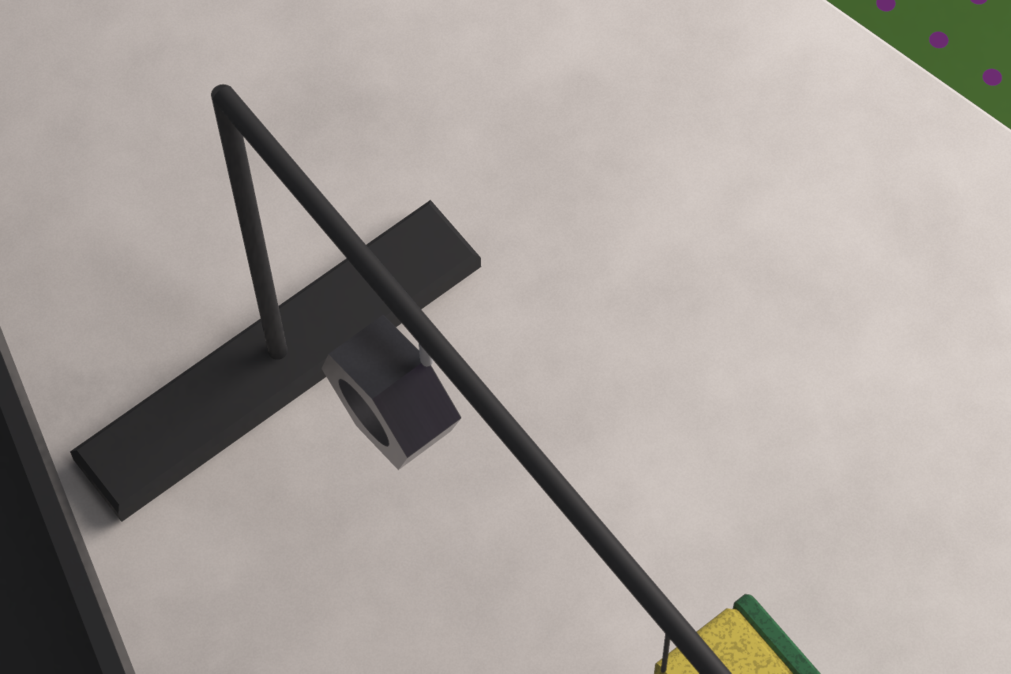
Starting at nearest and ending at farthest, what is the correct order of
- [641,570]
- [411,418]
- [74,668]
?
1. [641,570]
2. [411,418]
3. [74,668]

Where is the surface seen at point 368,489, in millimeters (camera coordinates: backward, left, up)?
(-994, 48, -54)

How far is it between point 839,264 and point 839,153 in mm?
46

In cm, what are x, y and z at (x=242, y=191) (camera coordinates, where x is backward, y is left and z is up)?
(-88.3, 8.3, 4.6)

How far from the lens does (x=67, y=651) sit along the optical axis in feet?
3.175

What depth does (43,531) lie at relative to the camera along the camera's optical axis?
986mm

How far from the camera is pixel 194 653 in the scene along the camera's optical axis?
0.970 metres

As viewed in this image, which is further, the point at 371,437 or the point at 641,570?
the point at 371,437

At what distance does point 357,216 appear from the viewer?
40.88 inches

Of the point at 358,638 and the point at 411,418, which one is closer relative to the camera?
the point at 411,418

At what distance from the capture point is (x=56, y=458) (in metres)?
1.000

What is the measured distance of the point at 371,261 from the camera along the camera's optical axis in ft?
2.644

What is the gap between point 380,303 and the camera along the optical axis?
1.011 m

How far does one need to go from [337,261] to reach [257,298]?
0.078m

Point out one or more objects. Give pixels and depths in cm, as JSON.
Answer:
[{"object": "nut", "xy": [390, 392], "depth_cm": 81.6}]

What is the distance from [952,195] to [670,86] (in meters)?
0.113

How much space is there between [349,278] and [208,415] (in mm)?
72

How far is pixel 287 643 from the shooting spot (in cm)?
97.1
